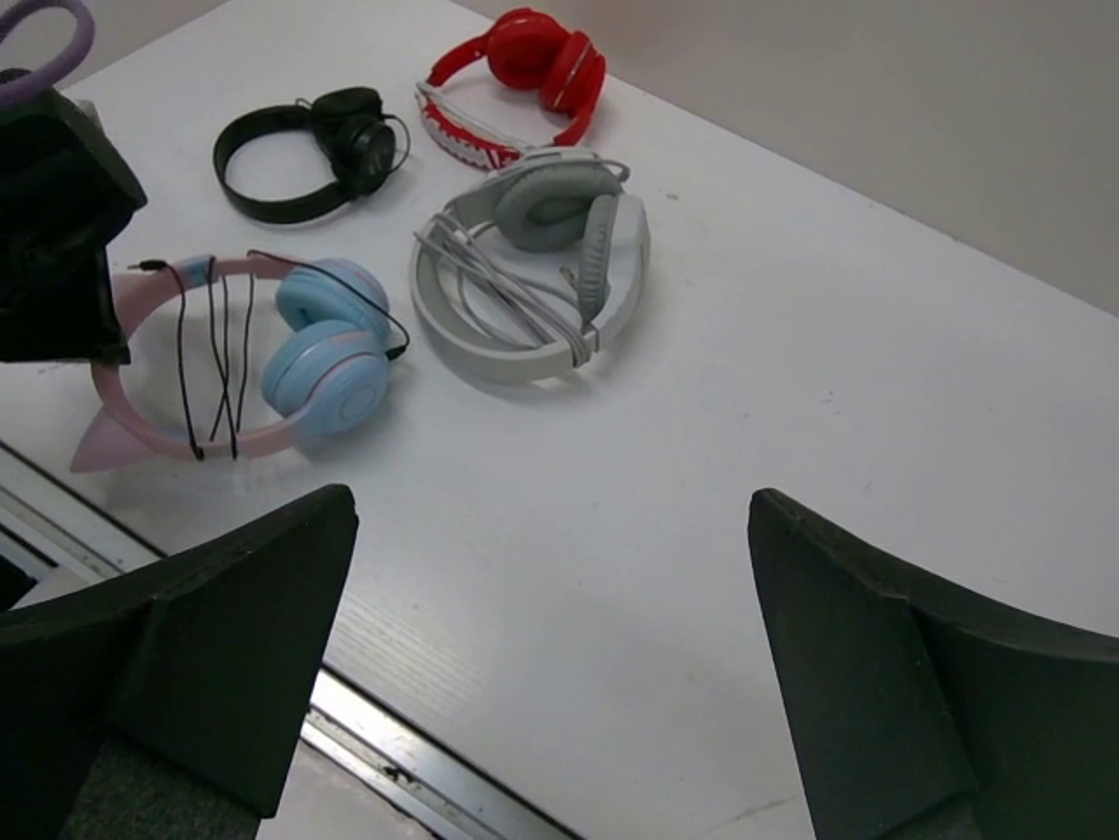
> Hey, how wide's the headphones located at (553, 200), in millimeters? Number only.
203
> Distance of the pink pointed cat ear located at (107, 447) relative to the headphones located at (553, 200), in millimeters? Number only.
390
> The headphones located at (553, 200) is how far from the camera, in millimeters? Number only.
592
